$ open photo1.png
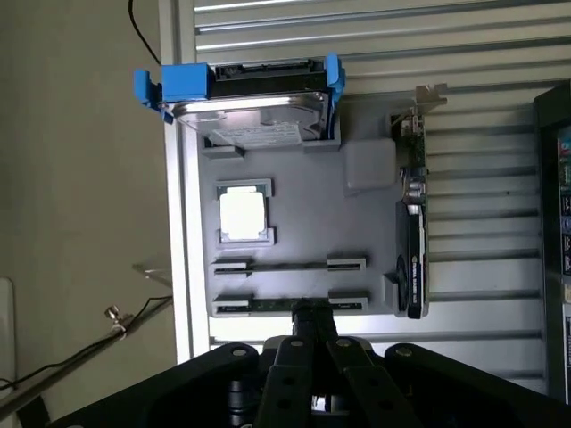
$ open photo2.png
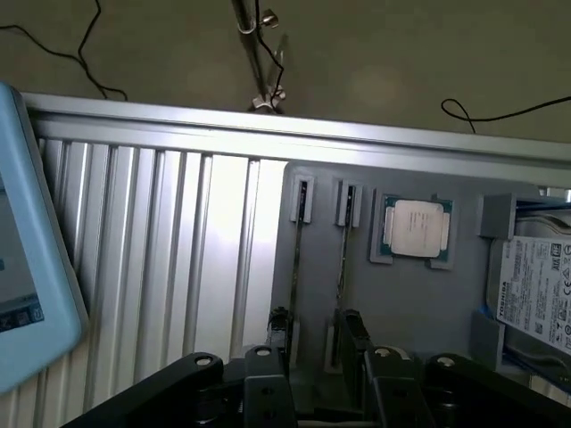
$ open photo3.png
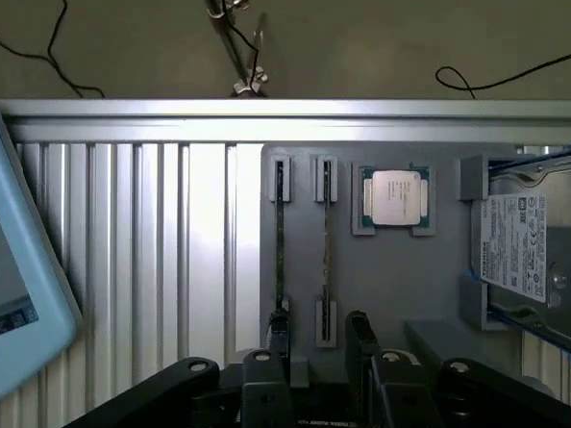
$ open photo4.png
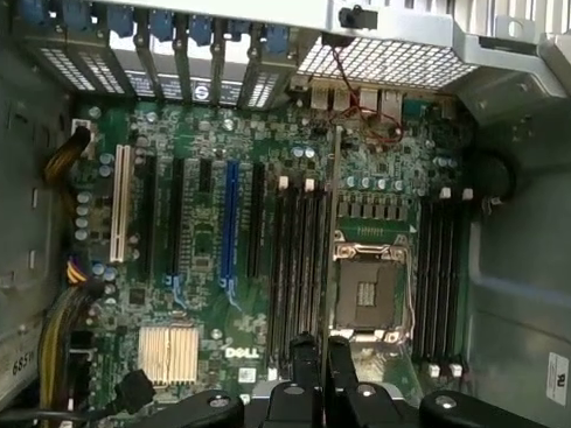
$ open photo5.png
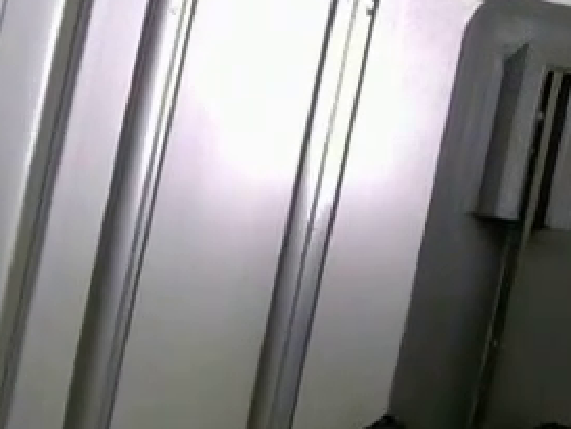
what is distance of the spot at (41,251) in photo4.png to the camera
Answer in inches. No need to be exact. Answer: From the look of it, the spot at (41,251) in photo4.png is 12 inches from the camera.
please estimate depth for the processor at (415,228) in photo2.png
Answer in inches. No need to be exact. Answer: The processor at (415,228) in photo2.png appears at a camera distance of 10 inches.
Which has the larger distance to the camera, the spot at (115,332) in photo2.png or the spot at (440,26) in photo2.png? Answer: Of the spot at (115,332) in photo2.png and the spot at (440,26) in photo2.png, the more distant from the viewpoint is the spot at (440,26) in photo2.png.
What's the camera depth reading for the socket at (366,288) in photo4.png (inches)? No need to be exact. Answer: The distance from the camera to the socket at (366,288) in photo4.png comes out to 15 inches.
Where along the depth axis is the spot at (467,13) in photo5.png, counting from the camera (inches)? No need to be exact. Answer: The depth of the spot at (467,13) in photo5.png is 7 inches.
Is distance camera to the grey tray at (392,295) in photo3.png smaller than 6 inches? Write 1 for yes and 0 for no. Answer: 0
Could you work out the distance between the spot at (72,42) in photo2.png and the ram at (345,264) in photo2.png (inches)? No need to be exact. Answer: The distance separating the spot at (72,42) in photo2.png and the ram at (345,264) in photo2.png is roughly 52 inches.
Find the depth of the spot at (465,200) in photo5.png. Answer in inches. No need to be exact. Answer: Seen from the camera, the spot at (465,200) in photo5.png lies at a depth of 7 inches.
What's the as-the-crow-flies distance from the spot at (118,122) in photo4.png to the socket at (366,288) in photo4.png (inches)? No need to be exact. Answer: The spot at (118,122) in photo4.png and the socket at (366,288) in photo4.png sit about 9 inches from each other.
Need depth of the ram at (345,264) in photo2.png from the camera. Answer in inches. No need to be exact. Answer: Seen from the camera, the ram at (345,264) in photo2.png lies at a depth of 11 inches.
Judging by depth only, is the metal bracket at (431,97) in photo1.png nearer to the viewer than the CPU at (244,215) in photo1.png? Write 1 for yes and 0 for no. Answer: 1
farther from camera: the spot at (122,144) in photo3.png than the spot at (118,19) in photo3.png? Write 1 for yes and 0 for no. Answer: 0
